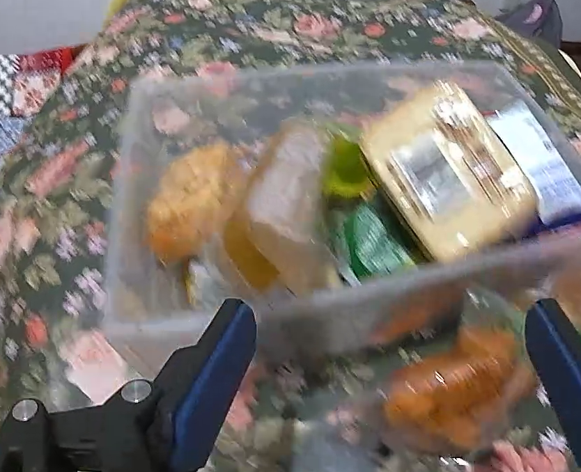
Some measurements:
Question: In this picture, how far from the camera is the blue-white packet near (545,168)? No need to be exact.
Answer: Maybe 19 centimeters.

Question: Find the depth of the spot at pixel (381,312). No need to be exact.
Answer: Roughly 17 centimeters.

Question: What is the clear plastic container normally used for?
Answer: Storing things

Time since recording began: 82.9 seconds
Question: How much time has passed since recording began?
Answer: 82.9 seconds have passed since recording began.

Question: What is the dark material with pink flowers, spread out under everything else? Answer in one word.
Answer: Fabric

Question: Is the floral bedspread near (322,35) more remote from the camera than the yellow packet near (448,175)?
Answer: Yep

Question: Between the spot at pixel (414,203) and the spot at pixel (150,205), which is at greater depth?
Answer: The spot at pixel (150,205) is farther.

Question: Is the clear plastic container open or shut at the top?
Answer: Open at the top

